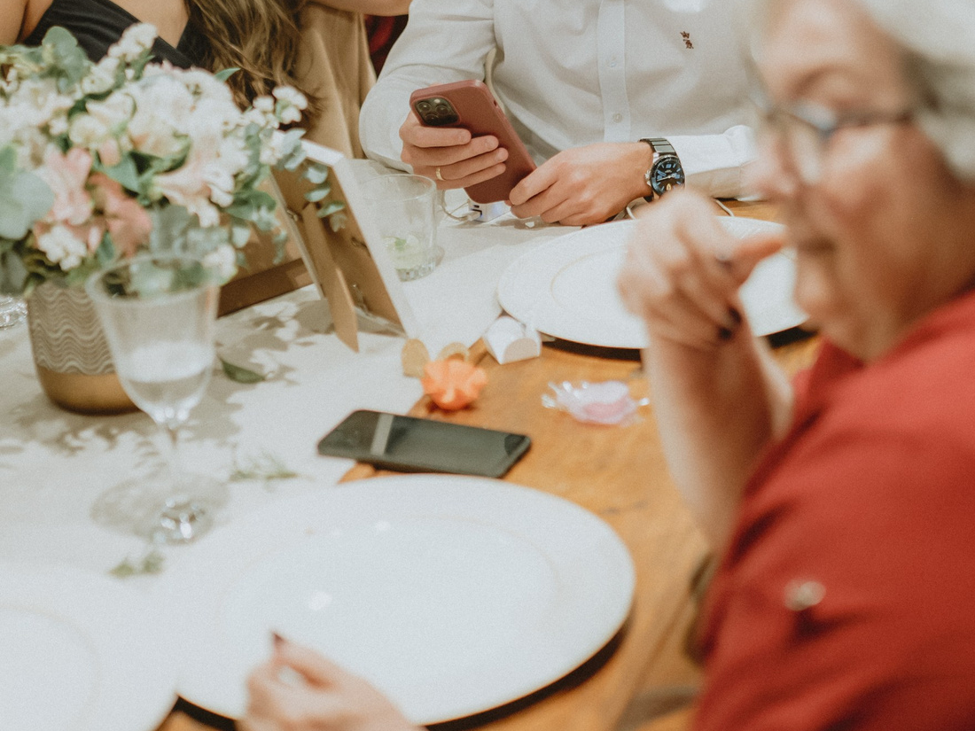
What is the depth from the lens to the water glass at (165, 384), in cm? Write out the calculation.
Edge pixels: (113, 268), (194, 536)
Real size across the line of sight ≈ 19.5 cm
Apparent size = √((194 - 113)² + (536 - 268)²) = 280 px
Focal length ≈ 2200 px
Depth = focal length × real size / apparent size = 2200 × 19.5 / 280 = 153.2 cm
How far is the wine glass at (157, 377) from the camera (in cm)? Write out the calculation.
Edge pixels: (155, 253), (155, 537)
Real size across the line of sight ≈ 19.8 cm
Apparent size = 537 - 253 = 284 px
Depth = focal length × real size / apparent size = 2200 × 19.8 / 284 = 153.4 cm
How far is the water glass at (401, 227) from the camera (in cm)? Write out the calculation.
Edge pixels: (396, 173), (423, 277)
Real size across the line of sight ≈ 10.3 cm
Apparent size = √((423 - 396)² + (277 - 173)²) = 107 px
Depth = focal length × real size / apparent size = 2200 × 10.3 / 107 = 211.8 cm
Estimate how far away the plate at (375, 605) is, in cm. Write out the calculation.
Edge pixels: (162, 596), (633, 596)
Real size across the line of sight ≈ 31.5 cm
Apparent size = 633 - 162 = 471 px
Depth = focal length × real size / apparent size = 2200 × 31.5 / 471 = 147.1 cm
